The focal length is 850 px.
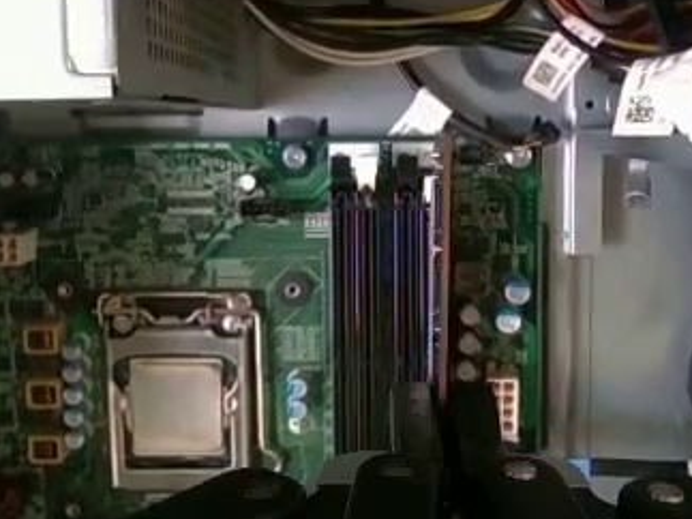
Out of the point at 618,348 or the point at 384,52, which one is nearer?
the point at 384,52

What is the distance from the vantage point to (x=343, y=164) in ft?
0.848

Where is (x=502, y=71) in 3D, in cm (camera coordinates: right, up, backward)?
(5.2, 6.3, -27.8)

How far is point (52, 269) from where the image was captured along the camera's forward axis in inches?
11.15

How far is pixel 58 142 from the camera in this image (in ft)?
0.907

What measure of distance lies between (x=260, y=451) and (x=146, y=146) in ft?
0.351

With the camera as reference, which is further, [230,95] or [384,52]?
[384,52]

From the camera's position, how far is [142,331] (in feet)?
0.923

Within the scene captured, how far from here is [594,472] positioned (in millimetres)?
274

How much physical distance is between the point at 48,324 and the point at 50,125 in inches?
2.58

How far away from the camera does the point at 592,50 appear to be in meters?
0.238

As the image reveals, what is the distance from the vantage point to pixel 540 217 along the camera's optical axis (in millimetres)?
283

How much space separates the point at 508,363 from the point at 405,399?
0.127m

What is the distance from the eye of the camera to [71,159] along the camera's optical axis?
277 millimetres

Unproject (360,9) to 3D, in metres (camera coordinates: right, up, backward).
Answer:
(0.005, 0.079, -0.263)

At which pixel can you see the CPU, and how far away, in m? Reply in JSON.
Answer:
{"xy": [176, 408], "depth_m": 0.283}

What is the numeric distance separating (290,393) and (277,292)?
3.4 centimetres

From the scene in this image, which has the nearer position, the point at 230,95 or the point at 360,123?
the point at 230,95
